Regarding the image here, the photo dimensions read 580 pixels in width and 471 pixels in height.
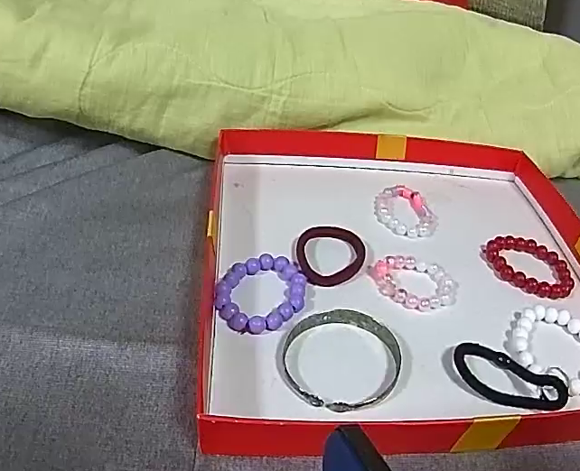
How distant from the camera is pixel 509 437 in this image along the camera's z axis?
0.24 meters

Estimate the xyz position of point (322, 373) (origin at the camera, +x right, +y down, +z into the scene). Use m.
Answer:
(0.018, 0.069, 0.277)

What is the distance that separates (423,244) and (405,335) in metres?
0.09

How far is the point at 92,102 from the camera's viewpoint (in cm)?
40.6

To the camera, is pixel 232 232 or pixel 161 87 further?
pixel 161 87

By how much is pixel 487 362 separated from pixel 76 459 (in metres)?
0.22

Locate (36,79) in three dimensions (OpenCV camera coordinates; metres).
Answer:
(-0.192, -0.127, 0.391)

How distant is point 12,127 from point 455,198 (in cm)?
39.0

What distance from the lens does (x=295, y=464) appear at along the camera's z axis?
23.5 centimetres

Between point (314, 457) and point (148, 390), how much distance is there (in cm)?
8.9

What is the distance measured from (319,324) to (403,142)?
0.673 ft

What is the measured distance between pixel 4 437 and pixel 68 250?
0.15m

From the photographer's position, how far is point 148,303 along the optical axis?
311 millimetres

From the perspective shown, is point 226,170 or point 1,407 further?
point 226,170

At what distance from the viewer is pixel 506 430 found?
9.27 inches

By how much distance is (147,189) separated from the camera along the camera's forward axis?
409mm

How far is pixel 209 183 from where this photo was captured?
16.71 inches

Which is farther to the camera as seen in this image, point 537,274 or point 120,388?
point 537,274

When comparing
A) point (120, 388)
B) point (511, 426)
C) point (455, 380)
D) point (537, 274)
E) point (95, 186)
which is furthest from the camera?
point (95, 186)

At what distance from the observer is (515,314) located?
0.32 metres

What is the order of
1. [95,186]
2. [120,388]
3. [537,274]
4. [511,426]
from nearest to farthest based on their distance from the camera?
[511,426] < [120,388] < [537,274] < [95,186]

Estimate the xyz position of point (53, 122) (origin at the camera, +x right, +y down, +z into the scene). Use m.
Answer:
(-0.213, -0.109, 0.472)

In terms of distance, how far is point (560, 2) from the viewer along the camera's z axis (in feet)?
3.23
